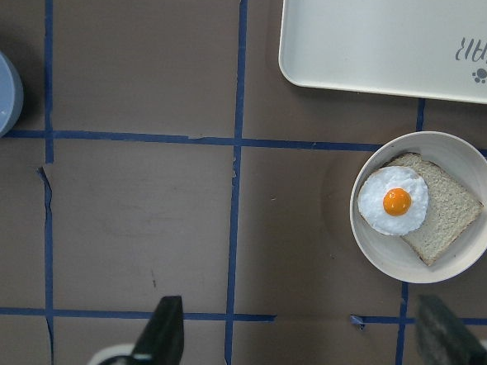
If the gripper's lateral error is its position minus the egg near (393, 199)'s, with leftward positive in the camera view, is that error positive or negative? Positive.
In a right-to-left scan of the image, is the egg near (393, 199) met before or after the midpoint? Before.
